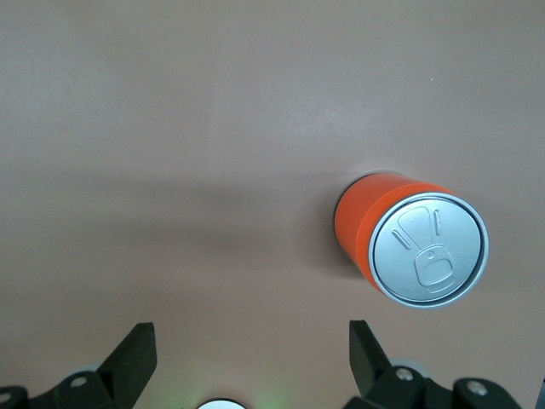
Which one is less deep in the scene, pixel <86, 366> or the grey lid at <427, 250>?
The grey lid at <427, 250>

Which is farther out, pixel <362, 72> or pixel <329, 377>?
Pixel <329, 377>

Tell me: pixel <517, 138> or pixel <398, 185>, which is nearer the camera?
Pixel <398, 185>

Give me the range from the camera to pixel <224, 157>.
605 millimetres

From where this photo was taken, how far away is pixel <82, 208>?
620 millimetres

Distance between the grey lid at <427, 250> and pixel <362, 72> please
328 millimetres

